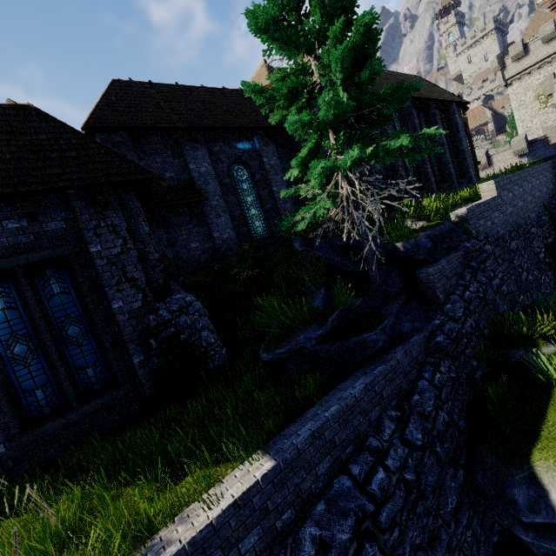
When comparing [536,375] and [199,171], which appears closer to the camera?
[536,375]

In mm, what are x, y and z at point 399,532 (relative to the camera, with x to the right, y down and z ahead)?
(1971, 4126, 4513)

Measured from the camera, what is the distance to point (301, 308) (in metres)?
6.53

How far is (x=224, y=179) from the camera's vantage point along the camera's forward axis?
12.7 metres

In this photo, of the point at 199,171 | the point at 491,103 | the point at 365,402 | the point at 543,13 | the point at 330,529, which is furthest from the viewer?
the point at 491,103

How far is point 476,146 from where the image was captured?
223ft

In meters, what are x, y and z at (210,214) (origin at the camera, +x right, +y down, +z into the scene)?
(-2.91, -2.72, 11.91)

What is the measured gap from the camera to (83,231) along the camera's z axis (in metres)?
6.84

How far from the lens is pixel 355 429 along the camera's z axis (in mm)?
5187

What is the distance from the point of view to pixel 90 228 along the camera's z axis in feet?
22.7

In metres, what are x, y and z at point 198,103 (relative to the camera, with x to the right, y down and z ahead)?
(-3.72, -8.22, 13.08)

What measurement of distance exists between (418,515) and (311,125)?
8094 millimetres

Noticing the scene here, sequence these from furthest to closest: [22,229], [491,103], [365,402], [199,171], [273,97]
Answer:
[491,103] → [199,171] → [273,97] → [22,229] → [365,402]

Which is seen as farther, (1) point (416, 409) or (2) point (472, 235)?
(2) point (472, 235)

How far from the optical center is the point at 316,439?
466cm

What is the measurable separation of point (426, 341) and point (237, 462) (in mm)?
5077

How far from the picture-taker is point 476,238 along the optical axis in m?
9.09

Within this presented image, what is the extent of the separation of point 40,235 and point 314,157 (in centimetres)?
732

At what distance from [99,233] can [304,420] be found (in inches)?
255

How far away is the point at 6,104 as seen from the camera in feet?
25.0

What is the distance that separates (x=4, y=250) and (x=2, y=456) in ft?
14.3

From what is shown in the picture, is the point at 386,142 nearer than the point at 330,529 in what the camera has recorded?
No

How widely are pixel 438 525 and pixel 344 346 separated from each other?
3.49 meters
